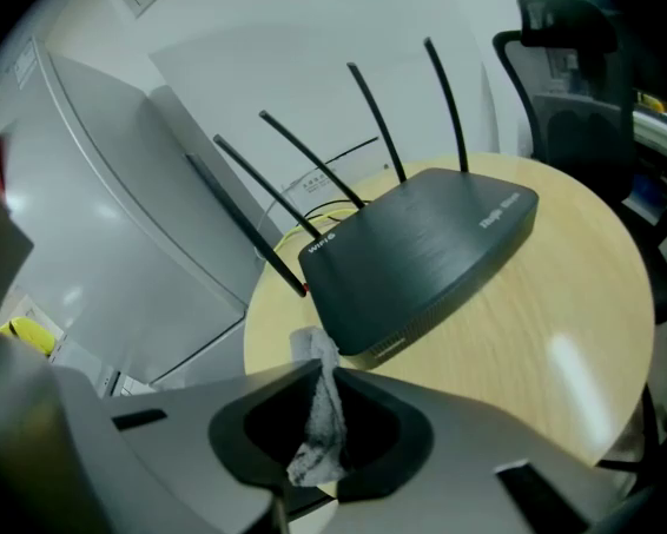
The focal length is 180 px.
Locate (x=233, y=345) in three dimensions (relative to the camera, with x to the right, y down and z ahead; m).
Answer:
(-0.233, 0.185, 0.361)

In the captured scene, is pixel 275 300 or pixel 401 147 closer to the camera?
pixel 275 300

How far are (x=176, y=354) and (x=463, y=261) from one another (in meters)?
0.568

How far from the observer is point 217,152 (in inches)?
15.72

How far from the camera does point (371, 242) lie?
18.7 cm

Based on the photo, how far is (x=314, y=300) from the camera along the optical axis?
0.167m

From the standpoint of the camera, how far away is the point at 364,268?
165mm

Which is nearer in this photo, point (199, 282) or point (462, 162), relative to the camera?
point (462, 162)

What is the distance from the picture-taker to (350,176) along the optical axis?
0.480m

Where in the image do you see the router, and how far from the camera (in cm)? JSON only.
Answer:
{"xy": [422, 262], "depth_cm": 13.9}

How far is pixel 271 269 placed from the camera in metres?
0.352

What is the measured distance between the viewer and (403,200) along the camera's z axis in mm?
213

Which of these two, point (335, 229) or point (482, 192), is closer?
point (482, 192)

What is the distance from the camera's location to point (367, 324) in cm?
12.4

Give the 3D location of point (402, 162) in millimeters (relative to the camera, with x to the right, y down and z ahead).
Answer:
(218, -329, 497)

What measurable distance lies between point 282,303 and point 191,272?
0.174 m

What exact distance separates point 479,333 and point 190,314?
0.441 meters

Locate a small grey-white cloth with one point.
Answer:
(321, 426)

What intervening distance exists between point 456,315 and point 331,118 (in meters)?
0.528
